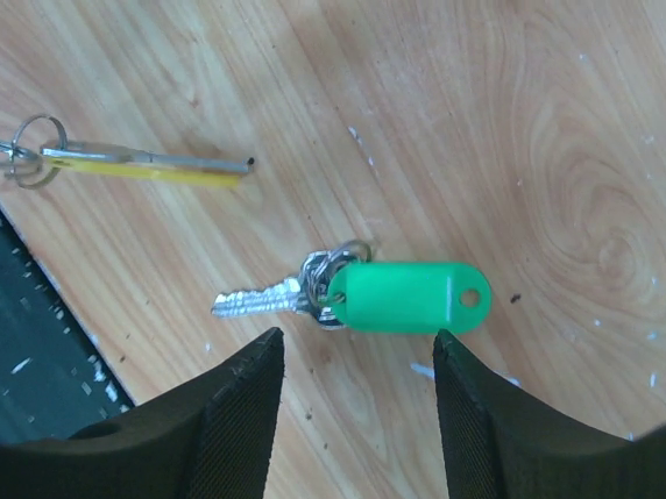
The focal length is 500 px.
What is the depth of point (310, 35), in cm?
14.0
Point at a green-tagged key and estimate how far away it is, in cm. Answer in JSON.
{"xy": [390, 297], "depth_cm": 15.0}
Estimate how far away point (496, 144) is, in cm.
14.0
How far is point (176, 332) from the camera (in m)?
0.170
